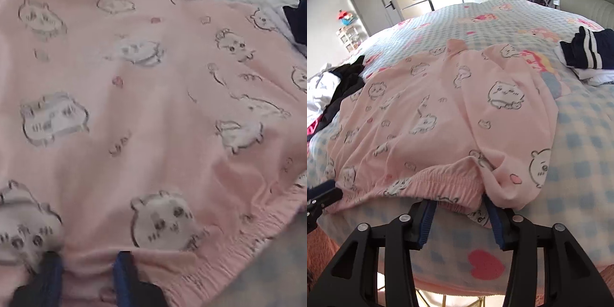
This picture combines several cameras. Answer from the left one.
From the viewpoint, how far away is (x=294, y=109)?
0.228m

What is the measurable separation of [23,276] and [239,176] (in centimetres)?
12.4

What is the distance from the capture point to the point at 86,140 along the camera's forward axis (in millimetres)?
150

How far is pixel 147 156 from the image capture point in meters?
0.157

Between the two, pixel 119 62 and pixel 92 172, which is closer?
pixel 92 172

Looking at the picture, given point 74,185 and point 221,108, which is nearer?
point 74,185

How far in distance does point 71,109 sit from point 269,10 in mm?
483

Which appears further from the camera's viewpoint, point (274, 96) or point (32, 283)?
point (274, 96)

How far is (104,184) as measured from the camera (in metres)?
0.141

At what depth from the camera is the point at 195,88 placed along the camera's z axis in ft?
0.691

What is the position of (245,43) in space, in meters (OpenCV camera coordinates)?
(0.094, -0.107, 0.277)

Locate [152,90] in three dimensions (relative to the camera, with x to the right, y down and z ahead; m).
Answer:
(0.000, -0.040, 0.192)

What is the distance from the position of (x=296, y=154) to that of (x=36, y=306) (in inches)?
7.36

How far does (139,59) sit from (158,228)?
0.422 feet

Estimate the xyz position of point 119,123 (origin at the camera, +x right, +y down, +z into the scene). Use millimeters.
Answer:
(-18, -16, 166)

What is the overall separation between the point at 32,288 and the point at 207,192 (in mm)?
101

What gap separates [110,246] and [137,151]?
0.177 feet

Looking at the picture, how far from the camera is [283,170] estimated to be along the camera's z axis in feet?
0.610

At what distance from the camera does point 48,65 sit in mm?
188

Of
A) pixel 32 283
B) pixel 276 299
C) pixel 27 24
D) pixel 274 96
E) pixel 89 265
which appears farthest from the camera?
pixel 274 96

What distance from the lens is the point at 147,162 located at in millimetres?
155

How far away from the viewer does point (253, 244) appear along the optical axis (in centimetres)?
14.6

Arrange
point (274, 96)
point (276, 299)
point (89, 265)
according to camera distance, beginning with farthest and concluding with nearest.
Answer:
point (274, 96) → point (276, 299) → point (89, 265)
